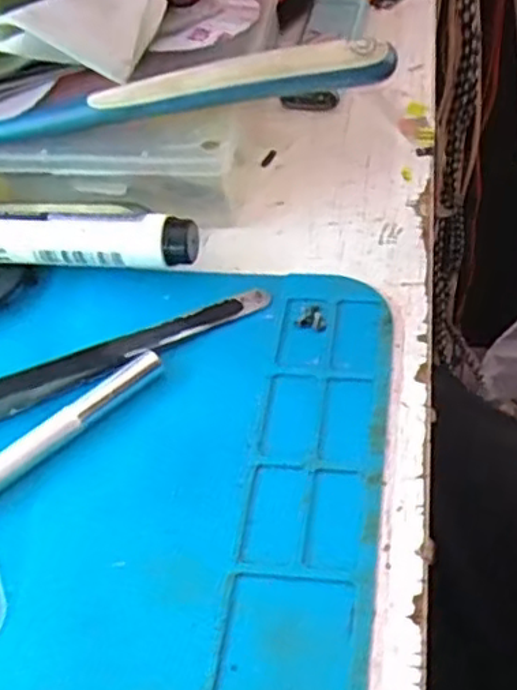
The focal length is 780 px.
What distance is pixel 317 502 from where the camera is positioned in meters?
0.187

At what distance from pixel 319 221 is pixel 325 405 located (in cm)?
7.3

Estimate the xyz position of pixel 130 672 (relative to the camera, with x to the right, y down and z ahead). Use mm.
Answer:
(-27, 70, 170)

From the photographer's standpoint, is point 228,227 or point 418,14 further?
point 418,14

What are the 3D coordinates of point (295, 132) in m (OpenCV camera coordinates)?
(0.014, -0.076, 0.278)

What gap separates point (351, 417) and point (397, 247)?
65mm

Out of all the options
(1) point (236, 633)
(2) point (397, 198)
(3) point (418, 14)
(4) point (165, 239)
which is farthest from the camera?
(3) point (418, 14)

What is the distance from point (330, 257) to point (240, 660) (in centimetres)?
12.2

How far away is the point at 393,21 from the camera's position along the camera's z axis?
32.3 centimetres

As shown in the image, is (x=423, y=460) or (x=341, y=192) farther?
(x=341, y=192)

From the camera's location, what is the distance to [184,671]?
168mm

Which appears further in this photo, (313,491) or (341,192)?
(341,192)

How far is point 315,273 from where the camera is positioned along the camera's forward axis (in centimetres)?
23.4

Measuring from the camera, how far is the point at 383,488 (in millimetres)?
188

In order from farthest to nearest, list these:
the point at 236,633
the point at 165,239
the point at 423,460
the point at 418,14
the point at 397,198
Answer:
the point at 418,14
the point at 397,198
the point at 165,239
the point at 423,460
the point at 236,633

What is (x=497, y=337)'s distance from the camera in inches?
39.34

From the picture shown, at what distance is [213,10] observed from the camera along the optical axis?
0.279m

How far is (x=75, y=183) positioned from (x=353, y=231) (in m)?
0.087

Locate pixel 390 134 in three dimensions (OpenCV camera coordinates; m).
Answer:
(0.047, -0.075, 0.272)

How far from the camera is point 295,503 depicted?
188 millimetres

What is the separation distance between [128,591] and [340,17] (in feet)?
0.771

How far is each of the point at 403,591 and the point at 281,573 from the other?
0.028 metres

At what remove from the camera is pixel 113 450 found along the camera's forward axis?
20.6 centimetres
